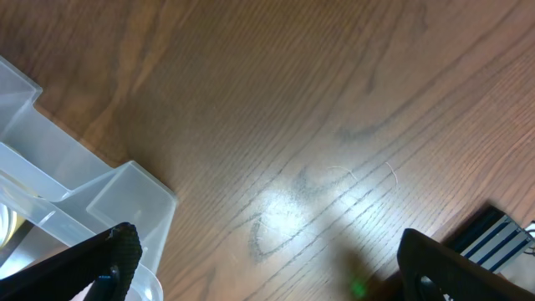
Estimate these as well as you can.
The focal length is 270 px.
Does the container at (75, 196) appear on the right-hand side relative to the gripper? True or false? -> False
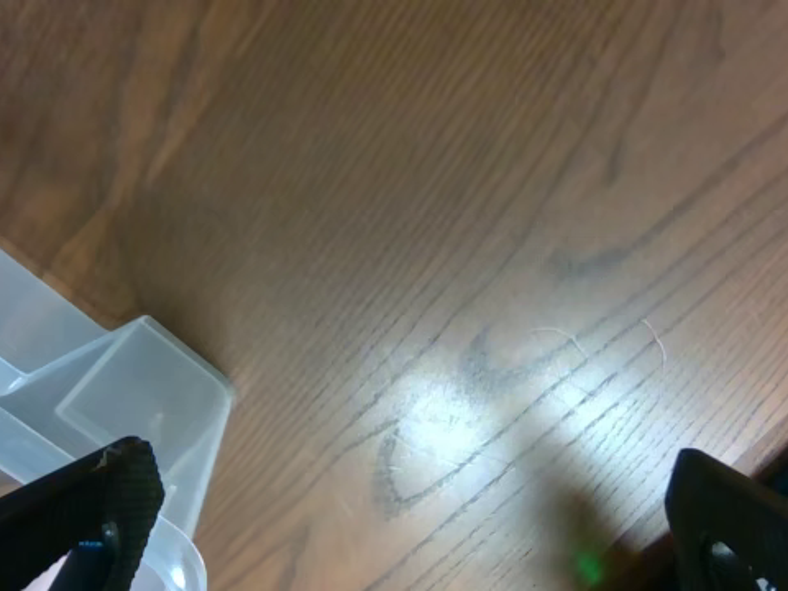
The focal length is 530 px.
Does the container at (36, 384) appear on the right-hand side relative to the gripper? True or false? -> False
